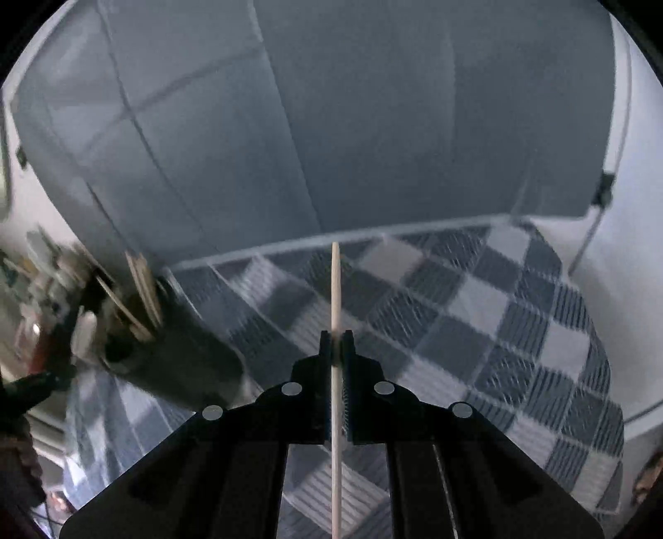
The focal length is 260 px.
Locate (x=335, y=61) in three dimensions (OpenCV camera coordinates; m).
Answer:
(0.006, -0.241, 0.210)

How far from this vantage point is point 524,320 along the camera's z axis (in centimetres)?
27.0

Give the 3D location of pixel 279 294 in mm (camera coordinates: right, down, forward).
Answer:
(-75, 28, 379)

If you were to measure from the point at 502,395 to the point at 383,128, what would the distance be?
353 millimetres

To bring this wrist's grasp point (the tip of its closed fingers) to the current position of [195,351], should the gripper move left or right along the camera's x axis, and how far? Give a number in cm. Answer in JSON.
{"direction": "left", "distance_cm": 12.7}

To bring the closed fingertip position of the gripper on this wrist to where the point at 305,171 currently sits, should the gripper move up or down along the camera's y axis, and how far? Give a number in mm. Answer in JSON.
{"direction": "up", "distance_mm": 179}

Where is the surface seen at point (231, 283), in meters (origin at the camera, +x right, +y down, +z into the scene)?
(-0.170, 0.012, 0.416)

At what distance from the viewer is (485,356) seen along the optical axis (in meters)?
0.26

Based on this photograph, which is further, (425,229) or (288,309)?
(425,229)

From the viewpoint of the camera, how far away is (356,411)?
74 millimetres

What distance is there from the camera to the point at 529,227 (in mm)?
359

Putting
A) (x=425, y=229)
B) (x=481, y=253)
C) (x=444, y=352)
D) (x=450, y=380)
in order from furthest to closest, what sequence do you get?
(x=425, y=229) > (x=481, y=253) > (x=444, y=352) > (x=450, y=380)

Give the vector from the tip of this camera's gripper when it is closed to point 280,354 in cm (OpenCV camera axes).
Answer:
(-6.5, 6.5, 18.6)

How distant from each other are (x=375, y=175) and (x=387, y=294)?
16.7 centimetres

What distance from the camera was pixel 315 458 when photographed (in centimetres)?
22.4

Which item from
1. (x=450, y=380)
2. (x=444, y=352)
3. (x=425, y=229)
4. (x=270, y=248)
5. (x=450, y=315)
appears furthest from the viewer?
(x=270, y=248)

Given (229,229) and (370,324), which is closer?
(370,324)

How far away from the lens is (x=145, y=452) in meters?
0.23

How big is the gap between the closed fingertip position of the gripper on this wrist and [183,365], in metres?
0.16

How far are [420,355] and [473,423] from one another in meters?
0.23

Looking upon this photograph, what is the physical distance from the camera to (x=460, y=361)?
0.26m

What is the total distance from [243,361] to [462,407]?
1.004 ft

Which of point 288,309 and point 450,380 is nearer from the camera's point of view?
point 450,380

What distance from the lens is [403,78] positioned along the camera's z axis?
223mm

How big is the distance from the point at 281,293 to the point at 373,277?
5.43 inches

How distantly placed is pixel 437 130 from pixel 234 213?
32.6 centimetres

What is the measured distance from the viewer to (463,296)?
1.040 ft
